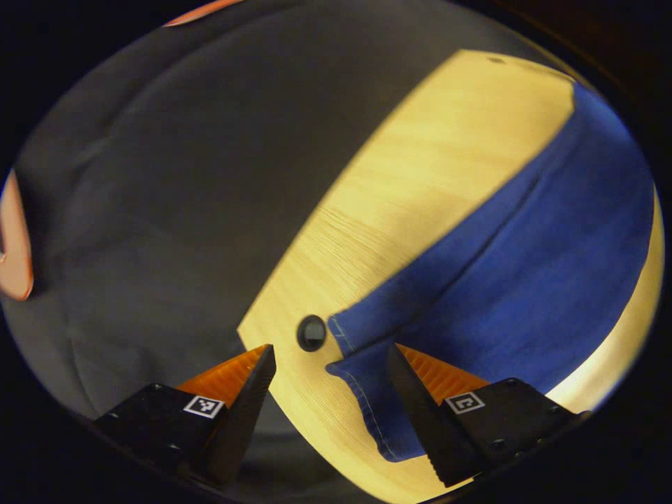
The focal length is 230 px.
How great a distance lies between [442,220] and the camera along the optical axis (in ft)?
0.799

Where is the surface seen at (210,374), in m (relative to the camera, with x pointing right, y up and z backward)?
(-0.067, -0.075, -0.089)

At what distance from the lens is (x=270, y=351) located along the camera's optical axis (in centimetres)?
13.5

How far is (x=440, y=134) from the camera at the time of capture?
0.287 metres

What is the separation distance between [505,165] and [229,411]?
1.170 feet

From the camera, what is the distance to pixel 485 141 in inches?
9.07

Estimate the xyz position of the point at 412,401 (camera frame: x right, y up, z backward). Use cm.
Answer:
(4.0, -8.5, -8.4)

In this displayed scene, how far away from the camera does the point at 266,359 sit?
123 millimetres

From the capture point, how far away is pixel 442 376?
0.306 ft

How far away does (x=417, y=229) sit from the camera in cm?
26.0

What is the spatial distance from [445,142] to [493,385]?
34.9 centimetres

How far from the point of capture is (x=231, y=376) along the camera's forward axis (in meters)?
0.093

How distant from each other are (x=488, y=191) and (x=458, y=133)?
13.8cm

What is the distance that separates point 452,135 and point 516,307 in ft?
0.956

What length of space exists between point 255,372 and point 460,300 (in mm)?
196

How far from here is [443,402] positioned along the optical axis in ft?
0.216

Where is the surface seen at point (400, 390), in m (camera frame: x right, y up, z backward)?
(0.039, -0.091, -0.103)
